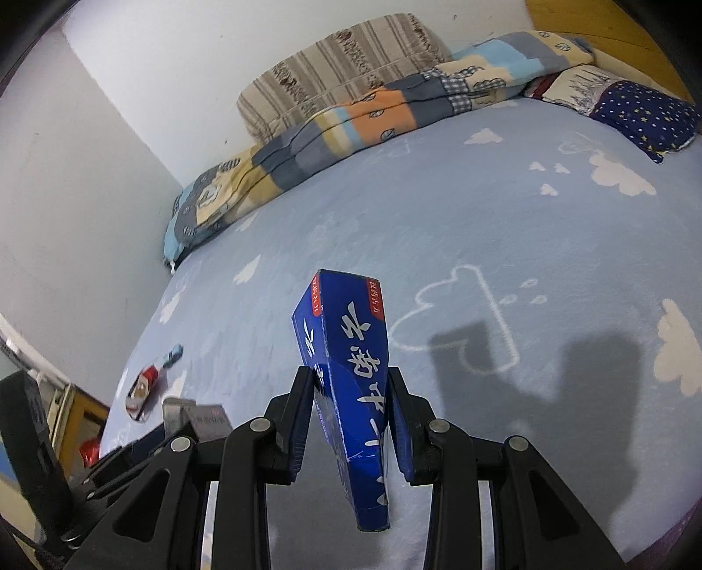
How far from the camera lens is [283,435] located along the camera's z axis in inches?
2.89

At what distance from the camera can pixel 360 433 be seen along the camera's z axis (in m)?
0.089

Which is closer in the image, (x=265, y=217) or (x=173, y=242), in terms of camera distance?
(x=265, y=217)

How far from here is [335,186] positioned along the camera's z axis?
604 millimetres

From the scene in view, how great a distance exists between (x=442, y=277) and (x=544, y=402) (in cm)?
16.9

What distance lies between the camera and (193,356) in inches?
17.45

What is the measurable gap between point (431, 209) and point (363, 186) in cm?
21.7

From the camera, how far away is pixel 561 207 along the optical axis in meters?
0.241

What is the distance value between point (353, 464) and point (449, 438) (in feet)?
0.125

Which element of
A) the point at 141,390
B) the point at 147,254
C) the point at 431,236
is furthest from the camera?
the point at 147,254

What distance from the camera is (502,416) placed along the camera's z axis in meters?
0.164

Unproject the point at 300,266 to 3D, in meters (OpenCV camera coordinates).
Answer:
(-0.076, -0.060, 0.438)

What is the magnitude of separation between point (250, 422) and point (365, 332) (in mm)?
55

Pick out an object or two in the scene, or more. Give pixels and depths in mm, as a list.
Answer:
- blue box (349,373): 96 mm

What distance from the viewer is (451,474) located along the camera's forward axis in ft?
0.179

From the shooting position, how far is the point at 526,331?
0.192 metres

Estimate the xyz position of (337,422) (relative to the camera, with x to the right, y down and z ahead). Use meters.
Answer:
(-0.003, 0.044, 0.092)

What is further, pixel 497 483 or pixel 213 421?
pixel 213 421
